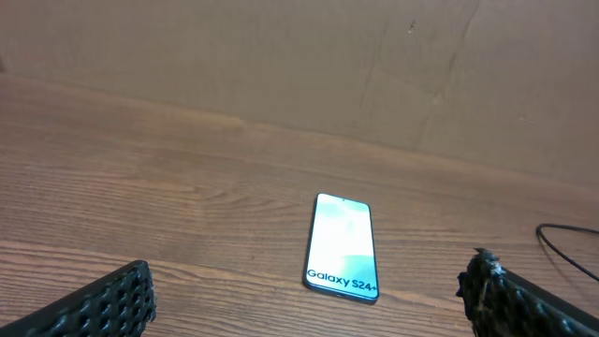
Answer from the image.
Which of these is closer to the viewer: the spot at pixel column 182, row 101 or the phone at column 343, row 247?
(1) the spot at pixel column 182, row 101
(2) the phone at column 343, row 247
2
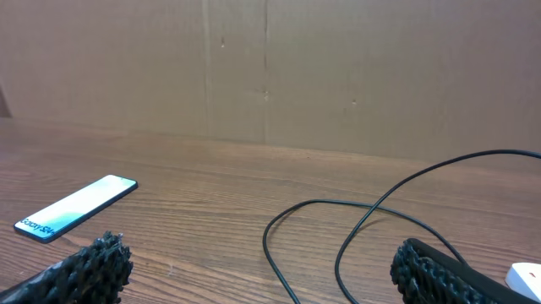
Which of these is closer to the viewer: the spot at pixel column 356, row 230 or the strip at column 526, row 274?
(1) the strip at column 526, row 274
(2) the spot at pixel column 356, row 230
1
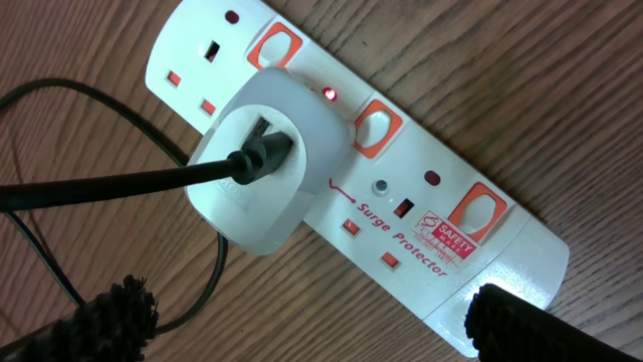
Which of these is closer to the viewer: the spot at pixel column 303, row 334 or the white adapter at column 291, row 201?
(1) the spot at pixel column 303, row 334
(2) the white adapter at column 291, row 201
2
